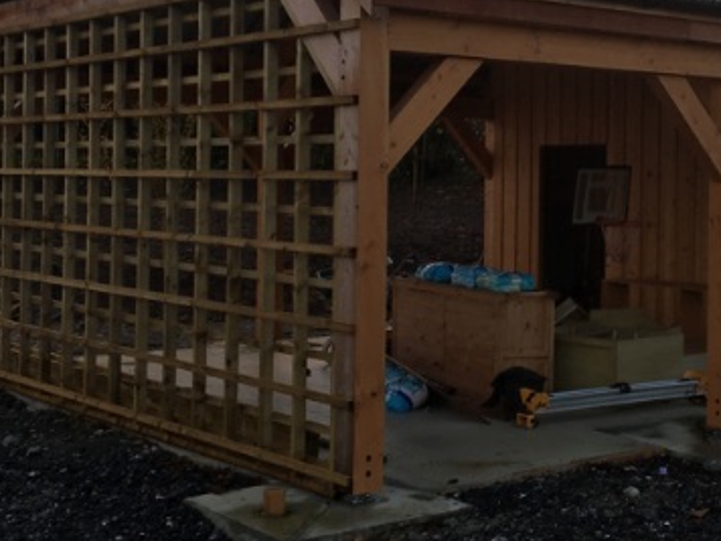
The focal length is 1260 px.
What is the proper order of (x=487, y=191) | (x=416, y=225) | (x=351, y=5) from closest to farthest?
1. (x=351, y=5)
2. (x=487, y=191)
3. (x=416, y=225)

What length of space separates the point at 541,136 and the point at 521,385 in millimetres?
4585

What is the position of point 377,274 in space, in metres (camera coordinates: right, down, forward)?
(0.09, 0.02, 6.27)

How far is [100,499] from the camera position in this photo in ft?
23.3

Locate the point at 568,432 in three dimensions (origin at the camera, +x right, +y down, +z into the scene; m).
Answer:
(1.33, 1.04, 8.06)

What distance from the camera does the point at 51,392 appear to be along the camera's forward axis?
9461 mm

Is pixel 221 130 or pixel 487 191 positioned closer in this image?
pixel 221 130

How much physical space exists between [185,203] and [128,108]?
93cm

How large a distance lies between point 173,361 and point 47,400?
6.86 feet

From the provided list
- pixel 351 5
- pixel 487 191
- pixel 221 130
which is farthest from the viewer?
pixel 487 191

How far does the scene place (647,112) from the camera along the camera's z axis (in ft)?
37.2

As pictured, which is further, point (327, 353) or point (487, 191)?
point (487, 191)

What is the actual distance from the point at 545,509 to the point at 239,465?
1.91 meters

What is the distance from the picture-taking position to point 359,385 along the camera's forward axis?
634cm

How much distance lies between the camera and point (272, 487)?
6.48 meters

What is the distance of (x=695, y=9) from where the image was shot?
24.0ft

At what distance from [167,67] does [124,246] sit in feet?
4.15

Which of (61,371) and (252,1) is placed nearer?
(252,1)

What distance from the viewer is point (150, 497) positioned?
7.06 metres

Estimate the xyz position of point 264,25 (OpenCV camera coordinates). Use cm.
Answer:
(-53, -136, 703)

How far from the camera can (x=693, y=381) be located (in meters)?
8.87

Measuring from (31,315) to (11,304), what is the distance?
1.08 ft

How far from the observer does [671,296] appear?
36.6 feet
